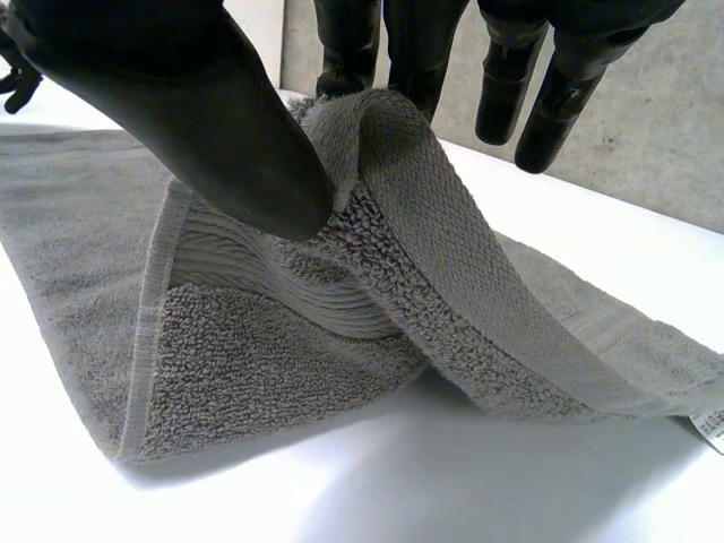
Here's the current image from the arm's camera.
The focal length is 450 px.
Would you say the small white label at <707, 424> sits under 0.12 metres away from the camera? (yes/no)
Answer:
no
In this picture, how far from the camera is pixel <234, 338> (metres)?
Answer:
0.169 metres, roughly.
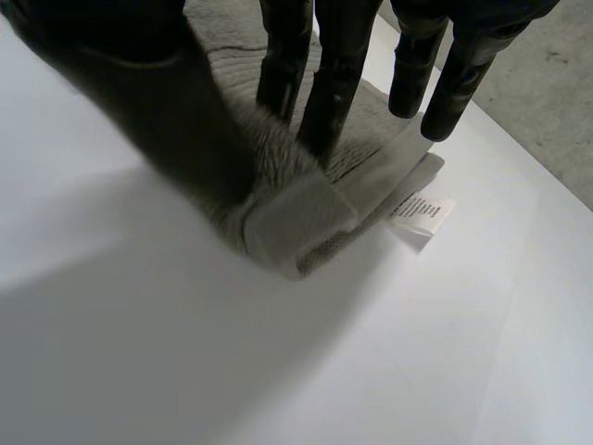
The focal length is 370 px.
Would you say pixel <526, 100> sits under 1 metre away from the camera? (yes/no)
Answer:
yes
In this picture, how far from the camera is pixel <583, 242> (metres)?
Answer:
0.377 metres, roughly.
